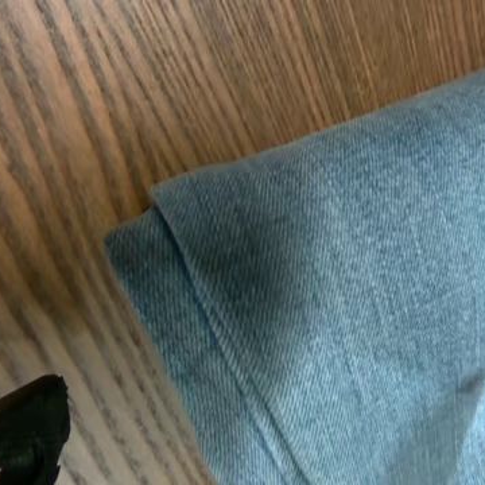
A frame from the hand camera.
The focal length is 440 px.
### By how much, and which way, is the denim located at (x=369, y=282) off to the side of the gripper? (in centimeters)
1.8 centimeters to the right.

